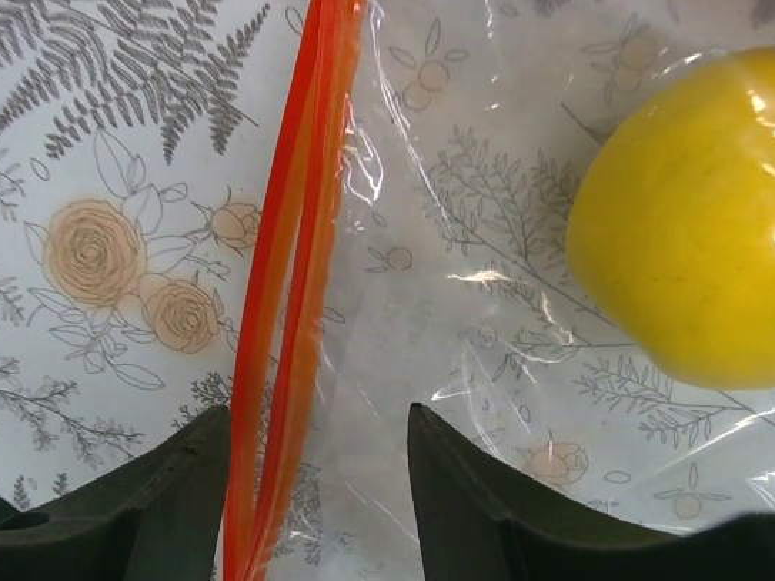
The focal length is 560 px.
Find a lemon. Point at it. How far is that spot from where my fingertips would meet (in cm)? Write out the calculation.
Where the fingertips would meet: pixel (317, 419), depth ≈ 14.9 cm
Lemon: pixel (672, 227), depth ≈ 11.8 cm
Forward = object depth - fingertip depth = 11.8 - 14.9 = -3.1 cm
Right of the fingertips ≈ 7.6 cm
Down from the fingertips ≈ -4.4 cm
Total distance = sqrt(forward^2 + right^2 + down^2) = sqrt((-3.1)^2 + 7.6^2 + (-4.4)^2) = 9.3 cm
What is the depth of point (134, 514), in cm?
7.7
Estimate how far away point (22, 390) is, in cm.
22.3
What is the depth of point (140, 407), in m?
0.217
